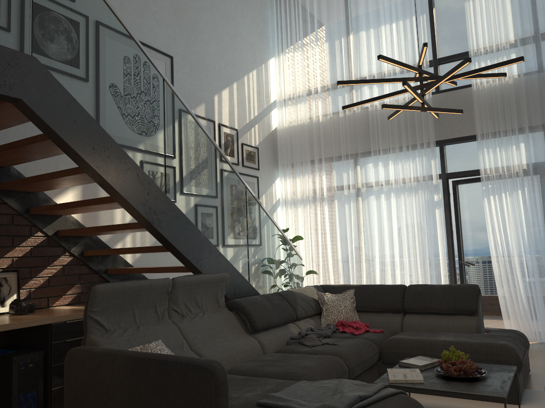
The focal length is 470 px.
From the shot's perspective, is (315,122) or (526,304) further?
(315,122)

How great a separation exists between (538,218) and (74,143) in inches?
192

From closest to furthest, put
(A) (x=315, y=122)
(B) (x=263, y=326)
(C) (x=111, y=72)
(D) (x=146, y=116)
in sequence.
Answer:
(C) (x=111, y=72) < (D) (x=146, y=116) < (B) (x=263, y=326) < (A) (x=315, y=122)

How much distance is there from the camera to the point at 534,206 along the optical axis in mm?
5307

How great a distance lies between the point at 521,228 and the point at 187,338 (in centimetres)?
408

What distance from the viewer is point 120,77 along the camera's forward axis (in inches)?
127

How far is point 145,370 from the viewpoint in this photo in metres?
2.24

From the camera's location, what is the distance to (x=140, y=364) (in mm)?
2269

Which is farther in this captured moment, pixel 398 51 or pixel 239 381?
pixel 398 51

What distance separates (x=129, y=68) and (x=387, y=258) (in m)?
4.28

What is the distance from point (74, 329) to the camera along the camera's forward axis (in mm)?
3374

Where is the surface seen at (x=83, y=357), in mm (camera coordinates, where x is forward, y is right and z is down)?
(2489, -998, 810)

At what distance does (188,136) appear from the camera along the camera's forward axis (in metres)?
3.77

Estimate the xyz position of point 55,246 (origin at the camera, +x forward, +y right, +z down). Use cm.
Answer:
(397, -183, 36)

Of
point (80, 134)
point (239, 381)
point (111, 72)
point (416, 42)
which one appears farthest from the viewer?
point (416, 42)

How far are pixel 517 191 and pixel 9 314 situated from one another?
5.22 m

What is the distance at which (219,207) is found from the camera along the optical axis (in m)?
4.03

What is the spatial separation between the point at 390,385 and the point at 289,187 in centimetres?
450

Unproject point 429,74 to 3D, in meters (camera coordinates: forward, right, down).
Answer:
(3.09, 1.03, -0.85)

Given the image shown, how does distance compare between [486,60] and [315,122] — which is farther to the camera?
[315,122]

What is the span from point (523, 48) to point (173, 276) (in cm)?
480

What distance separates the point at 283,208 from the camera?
7041mm

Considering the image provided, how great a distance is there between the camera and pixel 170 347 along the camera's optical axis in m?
2.96
